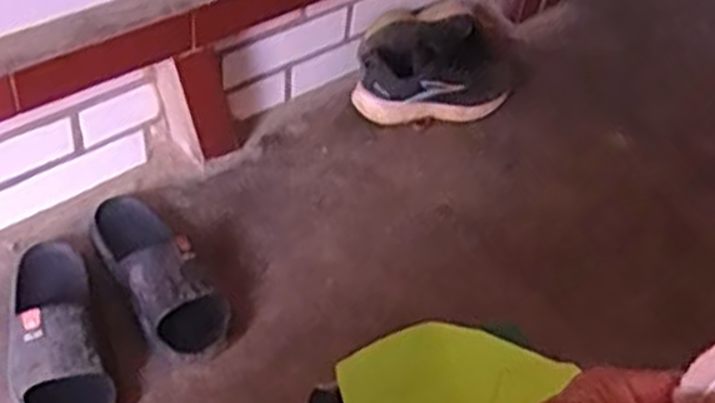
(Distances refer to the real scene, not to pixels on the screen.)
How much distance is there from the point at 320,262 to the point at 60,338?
0.358 metres

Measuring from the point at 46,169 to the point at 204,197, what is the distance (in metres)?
0.209

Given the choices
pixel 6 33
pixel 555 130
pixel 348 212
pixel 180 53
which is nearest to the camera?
pixel 6 33

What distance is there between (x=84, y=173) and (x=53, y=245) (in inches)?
5.00

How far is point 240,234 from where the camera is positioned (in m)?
1.145

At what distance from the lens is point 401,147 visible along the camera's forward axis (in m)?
1.320

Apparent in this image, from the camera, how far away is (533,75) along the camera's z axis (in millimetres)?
1468

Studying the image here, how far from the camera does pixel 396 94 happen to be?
4.361ft

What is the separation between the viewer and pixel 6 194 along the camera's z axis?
1079mm

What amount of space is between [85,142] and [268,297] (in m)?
0.313

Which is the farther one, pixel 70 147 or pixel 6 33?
pixel 70 147

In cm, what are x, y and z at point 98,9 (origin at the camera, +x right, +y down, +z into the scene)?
(-30.2, -22.4, 102.4)

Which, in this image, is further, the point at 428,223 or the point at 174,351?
the point at 428,223

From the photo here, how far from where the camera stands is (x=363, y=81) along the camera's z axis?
1330 mm

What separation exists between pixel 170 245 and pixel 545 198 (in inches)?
22.02

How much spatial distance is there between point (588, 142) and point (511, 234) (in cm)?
24.1

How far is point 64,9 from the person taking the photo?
1.003m

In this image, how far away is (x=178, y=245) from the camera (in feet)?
3.356

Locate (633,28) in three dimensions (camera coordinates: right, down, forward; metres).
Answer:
(0.480, -0.302, 1.585)

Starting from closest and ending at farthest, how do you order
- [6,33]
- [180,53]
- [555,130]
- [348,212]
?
1. [6,33]
2. [180,53]
3. [348,212]
4. [555,130]

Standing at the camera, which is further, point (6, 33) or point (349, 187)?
point (349, 187)

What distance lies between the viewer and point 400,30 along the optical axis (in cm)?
132.9

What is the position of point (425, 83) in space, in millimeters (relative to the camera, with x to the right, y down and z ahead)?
(101, -175, 1327)
